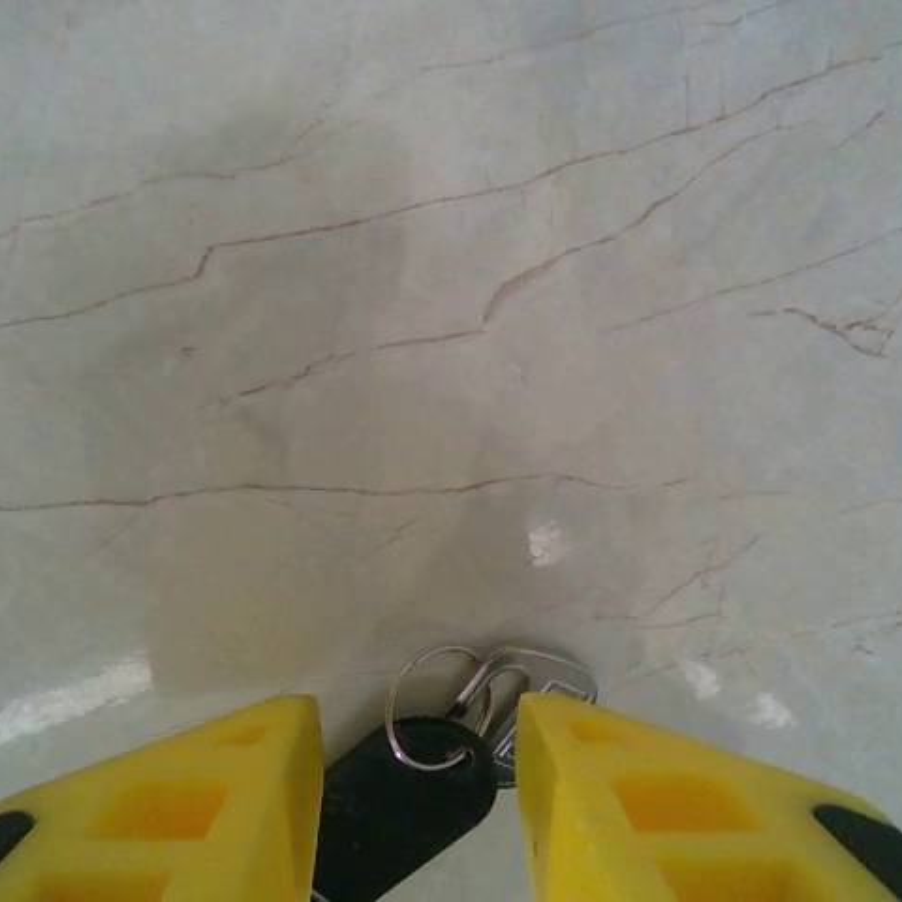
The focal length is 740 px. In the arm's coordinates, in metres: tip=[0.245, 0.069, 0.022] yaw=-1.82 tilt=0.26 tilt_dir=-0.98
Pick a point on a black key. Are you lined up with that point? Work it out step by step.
Black key: pixel (403, 812)
Spot straight below the gripper: (401, 675)
Gap right in the image ≈ -0.002 m
Gap up in the image ≈ -0.017 m
Image right, in the arm's axes = (cos(yaw), sin(yaw)) = (cos(-1.82), sin(-1.82)) = (-0.247, -0.969)
Image up, in the arm's axes = (-sin(yaw), cos(yaw)) = (0.969, -0.247)
Move = gap right × image right + gap up × image up = -0.002 × (-0.247, -0.969) + (-0.017) × (0.969, -0.247) = (-0.016, 0.006) m
Goal = tip + move = (0.245, 0.069) + (-0.016, 0.006) = (0.229, 0.075) m
Distance to move = √((-0.016)² + 0.006²) = 0.017 m
Lined up (within 0.02 m)? 0.017 < 0.02, so yes
